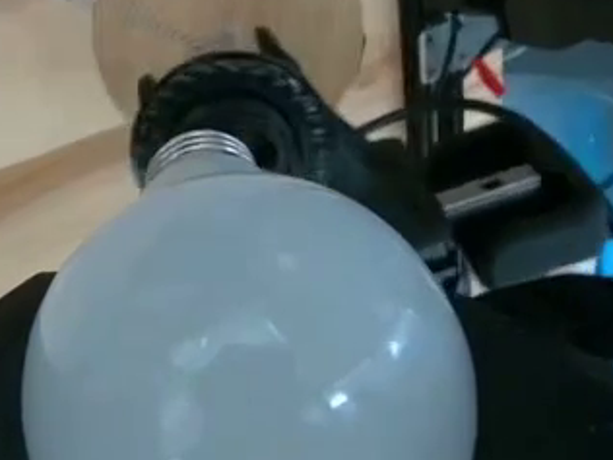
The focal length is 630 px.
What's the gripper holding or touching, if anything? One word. Lightbulb
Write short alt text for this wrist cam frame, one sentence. A large white globe bulb with its metal screw base at the opening of a black ribbed socket.
Relative to the camera, is the lightbulb located at <247, 356> farther off than the black socket located at <231, 119>? No.
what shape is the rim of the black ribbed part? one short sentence It's round, like a ring.
When you look at this photo, can you tell me which of the two, the spot at <187, 247> or the spot at <344, 164>, is positioned farther away from the camera that took it? The spot at <344, 164>.
